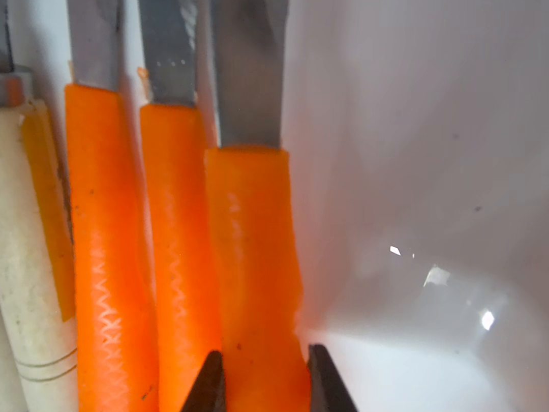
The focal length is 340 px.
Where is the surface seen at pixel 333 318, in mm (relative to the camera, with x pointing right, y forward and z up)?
(17, 105, -31)

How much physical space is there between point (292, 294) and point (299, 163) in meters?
0.03

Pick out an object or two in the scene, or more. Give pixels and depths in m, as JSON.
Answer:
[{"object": "orange sickle", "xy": [258, 249], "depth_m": 0.074}]

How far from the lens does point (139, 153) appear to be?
9.7 cm

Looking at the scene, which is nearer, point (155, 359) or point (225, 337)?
point (225, 337)

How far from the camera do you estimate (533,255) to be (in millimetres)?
78

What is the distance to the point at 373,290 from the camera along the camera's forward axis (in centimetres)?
9.7

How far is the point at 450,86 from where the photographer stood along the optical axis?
0.07 m

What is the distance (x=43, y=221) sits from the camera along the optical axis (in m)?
0.10

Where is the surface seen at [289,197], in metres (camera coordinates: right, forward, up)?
(0.003, 0.075, 0.002)

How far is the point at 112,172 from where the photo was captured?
9.2cm

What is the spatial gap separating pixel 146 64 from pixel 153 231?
0.133ft

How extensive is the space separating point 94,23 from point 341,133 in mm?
66

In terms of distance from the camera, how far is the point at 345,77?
0.08 meters

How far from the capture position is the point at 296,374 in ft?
0.27

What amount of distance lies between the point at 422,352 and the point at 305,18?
88 millimetres

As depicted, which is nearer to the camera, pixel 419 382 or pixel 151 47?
pixel 151 47
